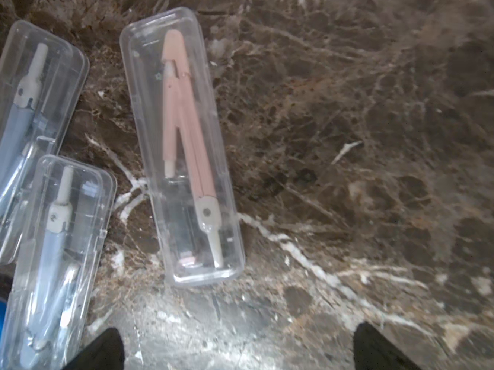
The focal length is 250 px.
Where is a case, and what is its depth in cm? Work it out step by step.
Location: (162, 42)
Edges: (142, 155), (222, 140)
Size in the image = sqrt((222 - 142)^2 + (155 - 140)^2) = 81 px
True size ≈ 4.6 cm
Distance = focal length * true size / size in the image = 250 * 4.6 / 81 = 14.2 cm
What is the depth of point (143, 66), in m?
0.137
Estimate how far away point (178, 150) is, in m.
0.139
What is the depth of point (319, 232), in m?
0.142
